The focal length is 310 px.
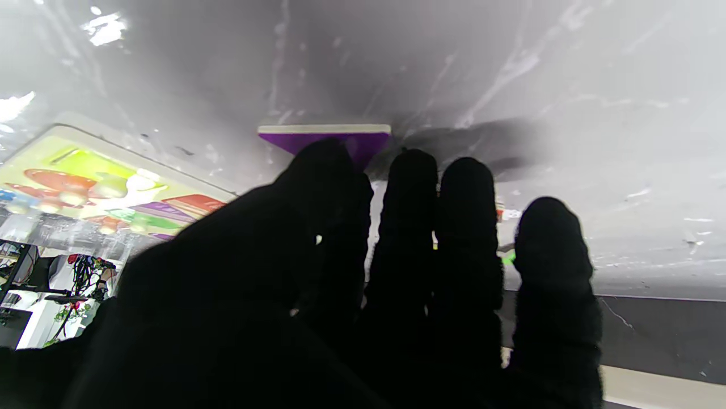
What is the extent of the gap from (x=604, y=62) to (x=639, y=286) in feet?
1.134

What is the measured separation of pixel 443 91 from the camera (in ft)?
0.267

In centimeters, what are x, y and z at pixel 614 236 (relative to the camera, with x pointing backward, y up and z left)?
(-17.1, -2.0, -13.8)

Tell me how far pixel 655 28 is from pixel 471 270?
71 millimetres

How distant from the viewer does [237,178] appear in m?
0.154

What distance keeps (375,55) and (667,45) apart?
61 mm

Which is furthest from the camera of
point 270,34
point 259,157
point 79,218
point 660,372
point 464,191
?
point 660,372

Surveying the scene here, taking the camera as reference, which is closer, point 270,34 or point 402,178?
point 270,34

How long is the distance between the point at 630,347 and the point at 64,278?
163.09 inches

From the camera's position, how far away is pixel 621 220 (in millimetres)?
148

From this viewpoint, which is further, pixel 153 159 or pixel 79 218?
pixel 79 218

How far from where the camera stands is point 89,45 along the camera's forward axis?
8.1cm

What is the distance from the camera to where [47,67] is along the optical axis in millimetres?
91

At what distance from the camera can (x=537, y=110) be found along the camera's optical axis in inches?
3.30

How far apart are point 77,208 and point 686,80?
35.7cm

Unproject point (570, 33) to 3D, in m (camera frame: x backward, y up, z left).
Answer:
(-0.062, 0.034, -0.042)

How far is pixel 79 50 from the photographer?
0.270 ft

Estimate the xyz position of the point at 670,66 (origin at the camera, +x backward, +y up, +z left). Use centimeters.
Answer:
(-6.6, 2.9, -6.7)

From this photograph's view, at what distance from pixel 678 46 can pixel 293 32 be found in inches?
3.18

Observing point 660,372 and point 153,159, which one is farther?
point 660,372

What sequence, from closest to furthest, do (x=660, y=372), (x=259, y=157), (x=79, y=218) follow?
(x=259, y=157), (x=79, y=218), (x=660, y=372)

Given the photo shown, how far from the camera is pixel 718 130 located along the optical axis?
0.082 m

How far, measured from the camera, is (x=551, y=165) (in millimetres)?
109
